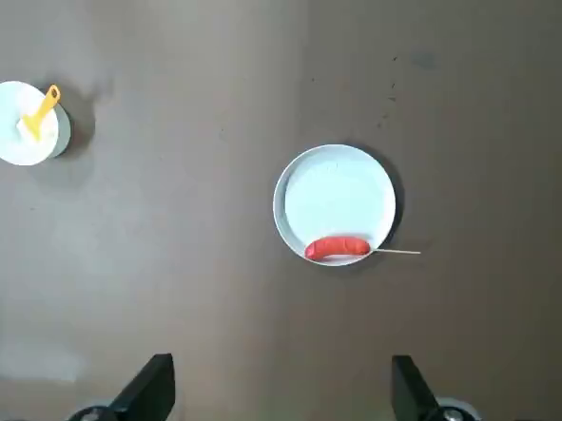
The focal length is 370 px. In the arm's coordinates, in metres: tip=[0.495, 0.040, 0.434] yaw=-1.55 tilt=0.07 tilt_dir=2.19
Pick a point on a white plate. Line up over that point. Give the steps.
White plate: at (334, 194)
Spot straight below the gripper: (317, 222)
Error right in the picture ≈ 0.027 m
Error up in the picture ≈ 0.043 m
Picture right, in the arm's axes = (cos(yaw), sin(yaw)) = (cos(-1.55), sin(-1.55)) = (0.021, -1.000)
Picture up, in the arm's axes = (-sin(yaw), cos(yaw)) = (1.000, 0.021)
Move = error right × picture right + error up × picture up = 0.027 × (0.021, -1.000) + 0.043 × (1.000, 0.021) = (0.044, -0.026) m
Target = tip + move = (0.495, 0.040) + (0.044, -0.026) = (0.539, 0.014) m
Distance to move = √(0.044² + (-0.026)²) = 0.051 m
Lined up before the move (within 0.02 m)? 0.051 ≥ 0.02, so no
